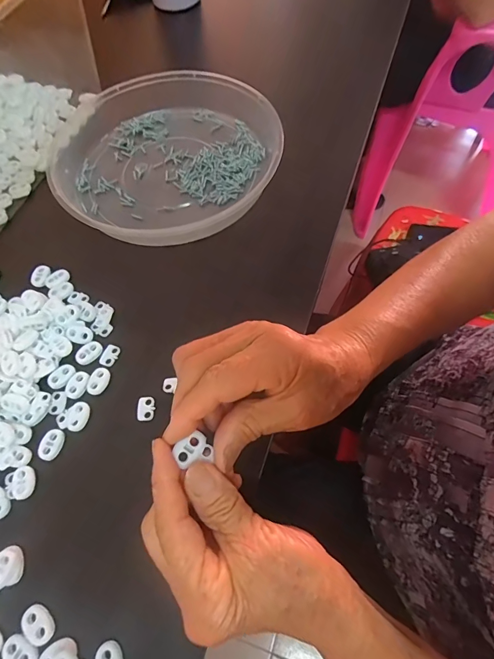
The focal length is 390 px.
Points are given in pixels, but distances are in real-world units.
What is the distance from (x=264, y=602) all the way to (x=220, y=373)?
0.361 feet

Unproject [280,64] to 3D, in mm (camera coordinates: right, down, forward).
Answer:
(54, -432, 631)

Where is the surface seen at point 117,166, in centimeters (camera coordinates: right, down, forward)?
(-14.5, -18.3, 43.4)

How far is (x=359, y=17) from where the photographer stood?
576mm

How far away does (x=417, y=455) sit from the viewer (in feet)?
1.072

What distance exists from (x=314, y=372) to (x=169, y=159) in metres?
0.334

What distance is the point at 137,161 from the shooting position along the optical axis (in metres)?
0.433

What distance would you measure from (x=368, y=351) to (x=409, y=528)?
0.179m

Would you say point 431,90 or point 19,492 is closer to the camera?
point 19,492

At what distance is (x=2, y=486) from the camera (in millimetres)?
277

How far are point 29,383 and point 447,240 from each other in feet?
1.142

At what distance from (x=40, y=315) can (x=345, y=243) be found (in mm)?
1107

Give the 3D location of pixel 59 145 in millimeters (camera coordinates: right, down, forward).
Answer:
(-215, -212, 445)

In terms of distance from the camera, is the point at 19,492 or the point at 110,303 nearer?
the point at 19,492

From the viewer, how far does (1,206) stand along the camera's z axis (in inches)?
16.06

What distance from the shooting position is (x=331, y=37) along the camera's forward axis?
23.07 inches

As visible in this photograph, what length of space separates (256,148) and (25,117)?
0.292 metres

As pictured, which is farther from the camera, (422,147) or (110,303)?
(422,147)

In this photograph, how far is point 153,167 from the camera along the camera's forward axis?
0.430 m

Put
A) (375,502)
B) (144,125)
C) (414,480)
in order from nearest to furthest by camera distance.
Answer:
(414,480) → (375,502) → (144,125)

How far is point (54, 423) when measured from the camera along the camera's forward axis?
298 mm

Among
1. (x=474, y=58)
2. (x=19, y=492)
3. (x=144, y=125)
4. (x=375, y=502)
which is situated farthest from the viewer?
(x=474, y=58)

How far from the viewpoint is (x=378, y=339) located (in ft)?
0.822
